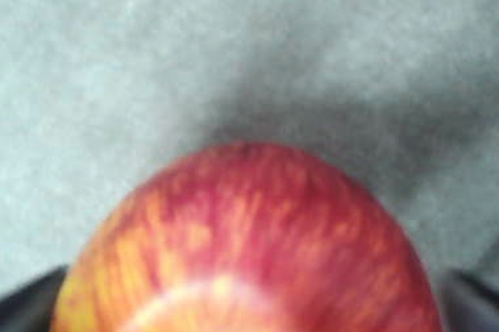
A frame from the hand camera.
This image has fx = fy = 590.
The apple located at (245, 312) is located 4.5 cm from the end effector's fingertips.
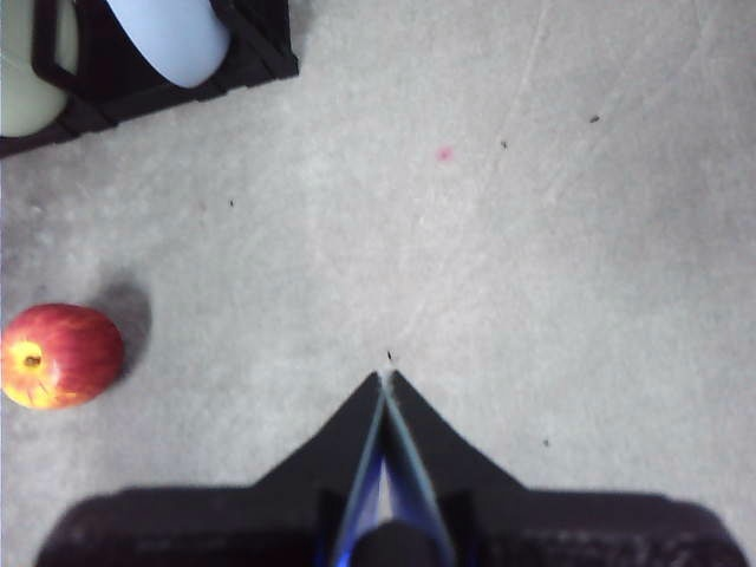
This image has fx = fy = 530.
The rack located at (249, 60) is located 31.2 cm from the end effector's fingertips.
